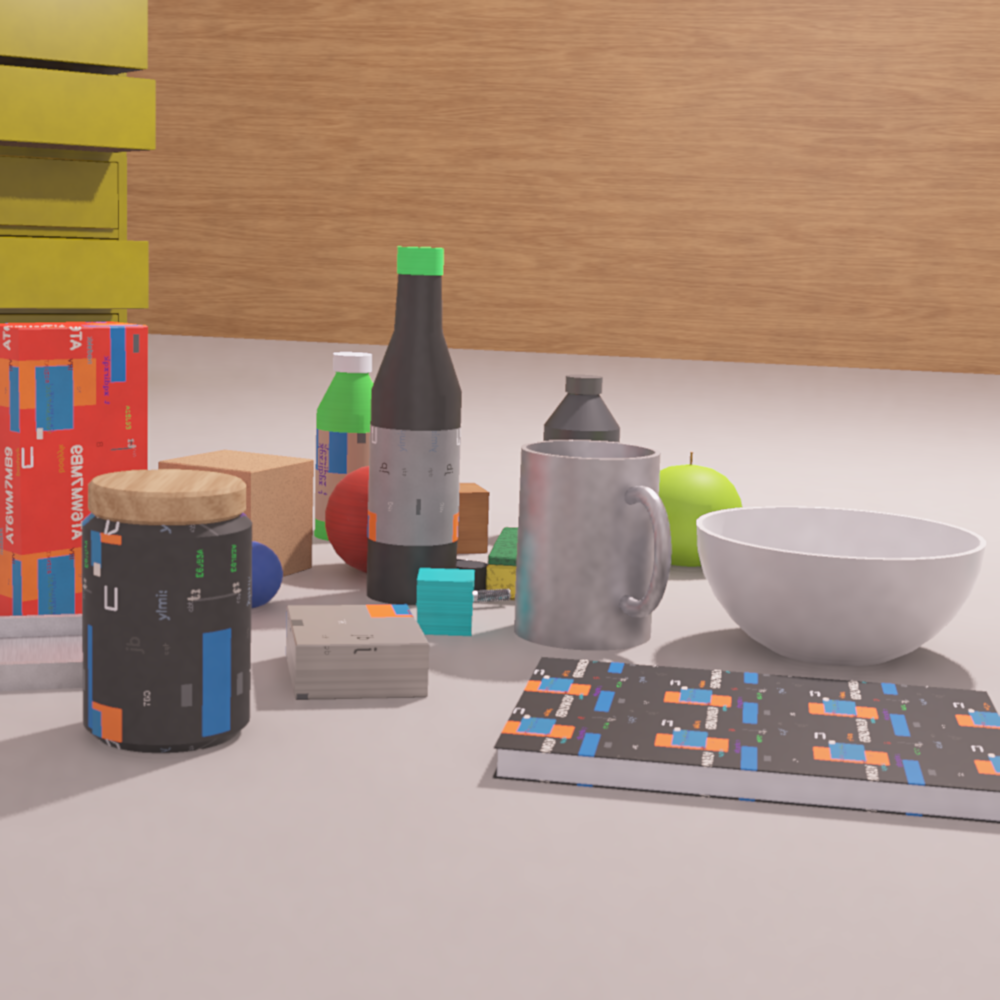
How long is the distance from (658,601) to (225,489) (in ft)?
0.970

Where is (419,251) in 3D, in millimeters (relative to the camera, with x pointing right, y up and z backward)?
(-51, 159, -1015)

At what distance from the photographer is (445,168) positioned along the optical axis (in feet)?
10.918

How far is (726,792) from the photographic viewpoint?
0.698 metres

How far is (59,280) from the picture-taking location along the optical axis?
2.148 meters

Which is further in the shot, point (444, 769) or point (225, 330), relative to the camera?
point (225, 330)

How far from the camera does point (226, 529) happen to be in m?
0.725

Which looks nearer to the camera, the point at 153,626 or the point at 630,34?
the point at 153,626

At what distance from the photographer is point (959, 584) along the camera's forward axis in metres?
0.896

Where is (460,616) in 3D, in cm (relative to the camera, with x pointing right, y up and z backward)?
(-2.4, -7.1, -96.2)

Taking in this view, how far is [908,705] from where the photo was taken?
0.799m

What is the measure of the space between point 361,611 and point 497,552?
19.7cm

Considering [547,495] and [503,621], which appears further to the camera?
[503,621]

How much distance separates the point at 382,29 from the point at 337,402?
2268mm

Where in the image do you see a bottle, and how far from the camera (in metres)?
(413, 439), 1.020 metres

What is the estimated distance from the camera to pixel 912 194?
10.441 feet

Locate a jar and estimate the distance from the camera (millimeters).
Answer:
[166,610], 714 millimeters

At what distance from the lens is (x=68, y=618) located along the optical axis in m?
0.919

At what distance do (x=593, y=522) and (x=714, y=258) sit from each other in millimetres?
2424
